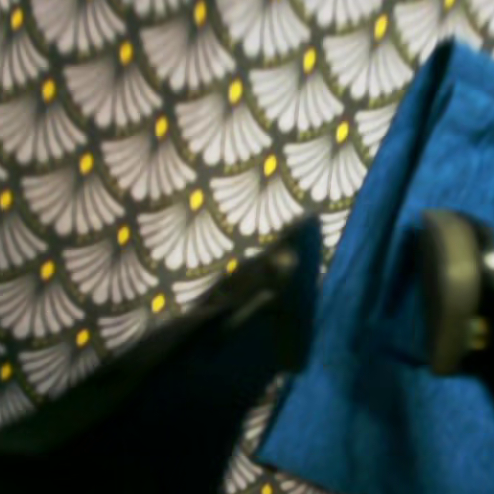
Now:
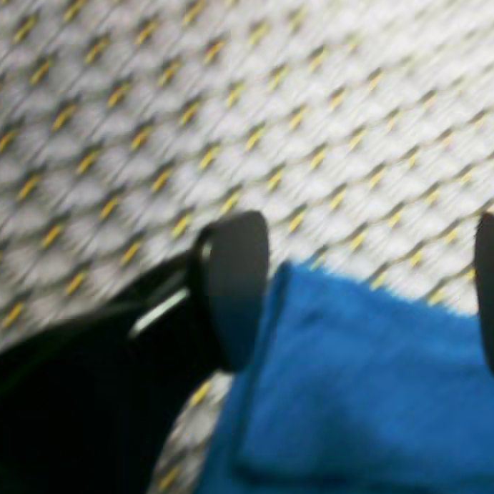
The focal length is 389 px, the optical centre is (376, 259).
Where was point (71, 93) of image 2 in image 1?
out of view
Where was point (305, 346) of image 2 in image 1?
[474, 179]
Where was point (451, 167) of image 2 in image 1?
out of view
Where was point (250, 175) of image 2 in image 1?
out of view
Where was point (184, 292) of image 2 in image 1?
on the gripper
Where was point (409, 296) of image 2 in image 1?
out of view
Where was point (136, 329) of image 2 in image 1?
on the gripper
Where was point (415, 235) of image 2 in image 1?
out of view
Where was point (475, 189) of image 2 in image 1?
out of view
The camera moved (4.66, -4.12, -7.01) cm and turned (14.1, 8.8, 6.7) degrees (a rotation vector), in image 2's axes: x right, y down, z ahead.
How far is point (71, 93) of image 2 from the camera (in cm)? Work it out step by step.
In image 1: out of view, so can't triangulate
Depth by eye ~ 21.2 cm
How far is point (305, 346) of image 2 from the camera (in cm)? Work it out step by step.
In image 1: (474, 179)
Lens distortion: small
Without the rotation = (474, 179) rotated by (-14.1, -8.8, -6.7) degrees = (407, 270)
Disparity in x = 407 - 305 = 102 px
Pixels from centre = 407 - 376 = 31 px
Depth = (focal length * move right - pixels from centre * move ahead) / disparity = (389 * 4.66 - 31 * (-7.01)) / 102 = (1812.74 - (-217.31)) / 102 = 2030.05 / 102 = 19.9 cm
